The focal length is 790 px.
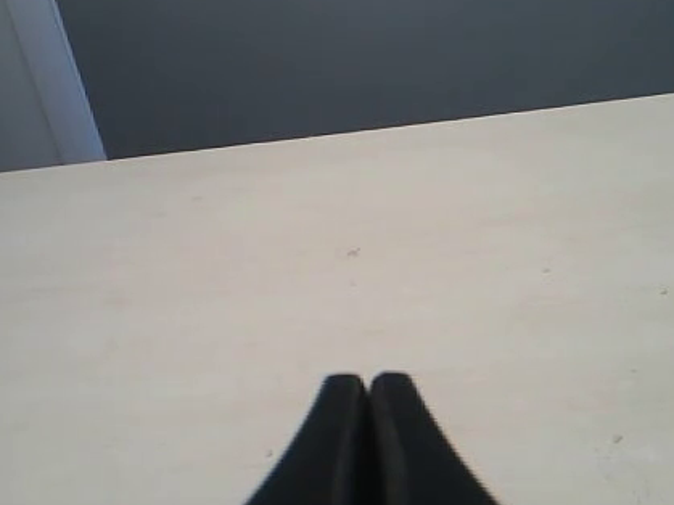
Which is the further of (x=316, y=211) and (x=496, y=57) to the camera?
(x=496, y=57)

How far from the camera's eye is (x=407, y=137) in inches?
27.25

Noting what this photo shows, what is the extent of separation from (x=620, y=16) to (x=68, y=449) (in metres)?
0.816

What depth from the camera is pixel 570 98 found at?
3.315ft

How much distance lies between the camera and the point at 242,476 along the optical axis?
38.0cm

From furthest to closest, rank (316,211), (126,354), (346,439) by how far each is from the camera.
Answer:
(316,211) → (126,354) → (346,439)

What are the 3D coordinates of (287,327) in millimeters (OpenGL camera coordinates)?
(-30, -45, -475)

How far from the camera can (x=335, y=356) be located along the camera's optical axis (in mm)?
445

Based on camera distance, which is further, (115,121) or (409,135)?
(115,121)

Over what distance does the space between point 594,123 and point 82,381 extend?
17.95 inches

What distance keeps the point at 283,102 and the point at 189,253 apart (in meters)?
0.487

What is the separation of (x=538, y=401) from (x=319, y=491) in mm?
327

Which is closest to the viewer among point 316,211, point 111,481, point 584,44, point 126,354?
point 111,481

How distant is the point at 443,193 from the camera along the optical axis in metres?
0.592

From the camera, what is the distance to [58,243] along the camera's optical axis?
609 mm

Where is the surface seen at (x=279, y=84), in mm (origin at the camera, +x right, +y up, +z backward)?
(-74, 214, -1001)

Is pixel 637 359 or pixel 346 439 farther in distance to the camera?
pixel 637 359

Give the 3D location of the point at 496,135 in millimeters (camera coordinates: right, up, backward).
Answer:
(136, 100, -669)

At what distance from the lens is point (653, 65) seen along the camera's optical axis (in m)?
0.982

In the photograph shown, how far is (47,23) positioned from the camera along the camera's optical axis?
3.150 ft

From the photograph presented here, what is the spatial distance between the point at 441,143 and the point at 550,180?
0.115 m

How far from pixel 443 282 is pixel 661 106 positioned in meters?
0.318

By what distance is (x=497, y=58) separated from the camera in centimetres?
97.7
